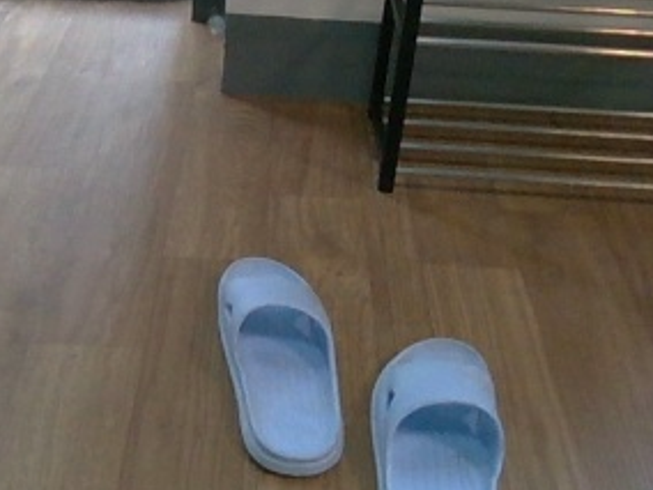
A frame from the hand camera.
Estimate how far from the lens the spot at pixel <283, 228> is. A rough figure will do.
991 mm
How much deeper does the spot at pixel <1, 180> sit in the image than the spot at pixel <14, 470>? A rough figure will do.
322 mm
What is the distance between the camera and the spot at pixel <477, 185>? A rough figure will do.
1104 mm
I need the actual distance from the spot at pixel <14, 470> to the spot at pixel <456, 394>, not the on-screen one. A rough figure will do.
350 mm
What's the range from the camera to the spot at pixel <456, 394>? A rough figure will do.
745 mm
